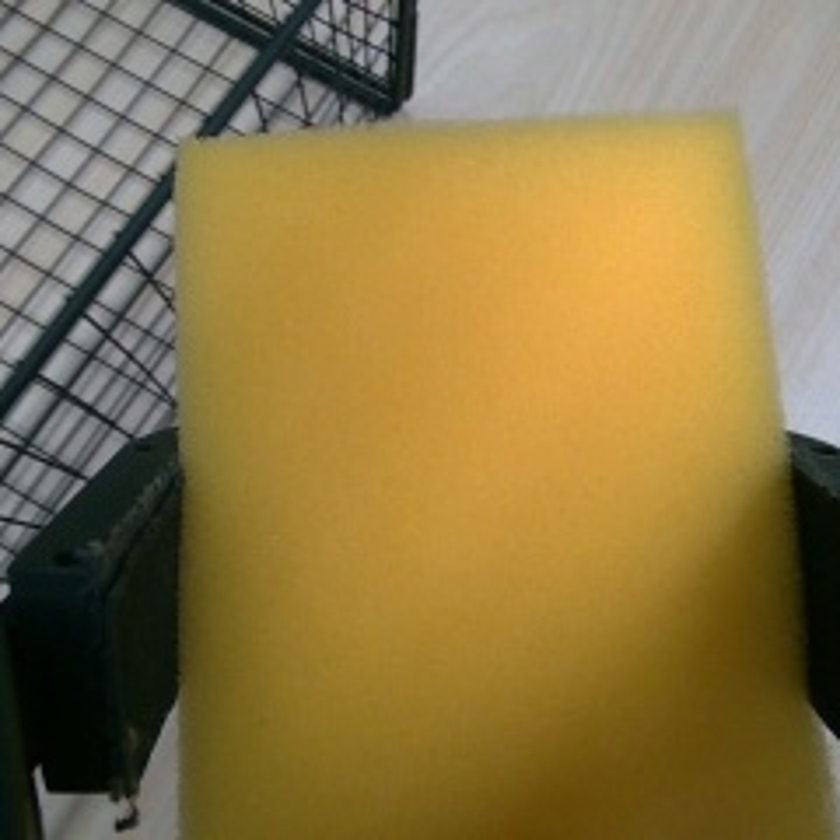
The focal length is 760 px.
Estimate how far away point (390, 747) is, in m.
0.076
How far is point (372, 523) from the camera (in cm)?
8.0
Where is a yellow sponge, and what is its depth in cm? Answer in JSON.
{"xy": [491, 645], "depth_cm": 7.8}
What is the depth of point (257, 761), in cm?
7.7
